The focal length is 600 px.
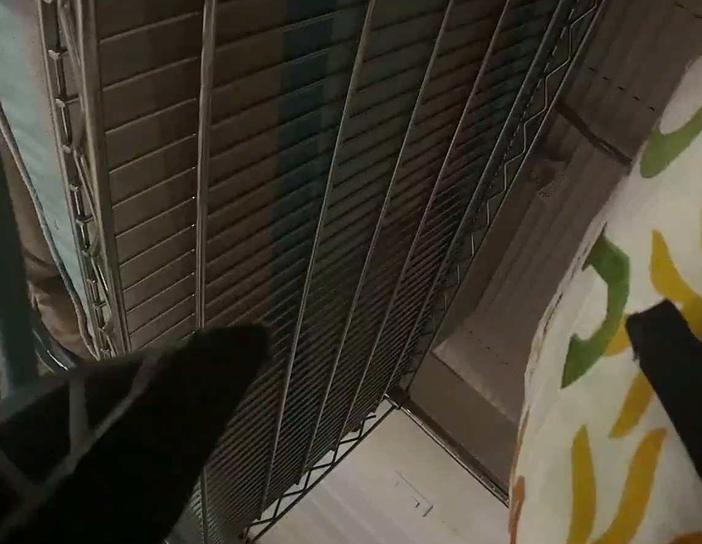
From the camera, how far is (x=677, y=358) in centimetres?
9.4

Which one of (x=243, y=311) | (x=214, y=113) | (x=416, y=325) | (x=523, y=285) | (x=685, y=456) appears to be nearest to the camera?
(x=685, y=456)

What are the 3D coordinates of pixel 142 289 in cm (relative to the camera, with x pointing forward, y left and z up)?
(30.9, 10.4, -0.9)

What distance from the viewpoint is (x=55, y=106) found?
0.202 meters

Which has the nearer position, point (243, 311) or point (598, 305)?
point (598, 305)

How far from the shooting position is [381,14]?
29.5 centimetres

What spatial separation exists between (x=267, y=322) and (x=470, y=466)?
64.8 centimetres

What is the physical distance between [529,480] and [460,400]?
981 millimetres

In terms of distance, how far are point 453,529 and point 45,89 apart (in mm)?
1323

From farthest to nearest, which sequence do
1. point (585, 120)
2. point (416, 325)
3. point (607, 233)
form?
point (416, 325)
point (585, 120)
point (607, 233)

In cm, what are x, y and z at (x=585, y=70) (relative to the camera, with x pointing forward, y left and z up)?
(65.0, -27.4, 23.5)

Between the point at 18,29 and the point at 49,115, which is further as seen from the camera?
the point at 49,115

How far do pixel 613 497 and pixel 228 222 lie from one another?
0.821 feet

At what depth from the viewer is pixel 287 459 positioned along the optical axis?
79.2cm

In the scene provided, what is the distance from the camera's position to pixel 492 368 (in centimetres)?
108.5

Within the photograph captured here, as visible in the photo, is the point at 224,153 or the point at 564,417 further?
the point at 224,153

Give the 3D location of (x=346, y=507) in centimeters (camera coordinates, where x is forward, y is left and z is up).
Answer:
(179.4, 2.1, -68.3)

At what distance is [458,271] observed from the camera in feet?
2.563

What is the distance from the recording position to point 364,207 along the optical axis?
0.451 meters

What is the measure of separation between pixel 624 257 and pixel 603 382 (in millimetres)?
35

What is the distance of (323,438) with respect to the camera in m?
0.872

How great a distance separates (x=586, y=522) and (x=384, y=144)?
307 mm

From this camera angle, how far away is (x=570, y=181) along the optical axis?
2.464ft
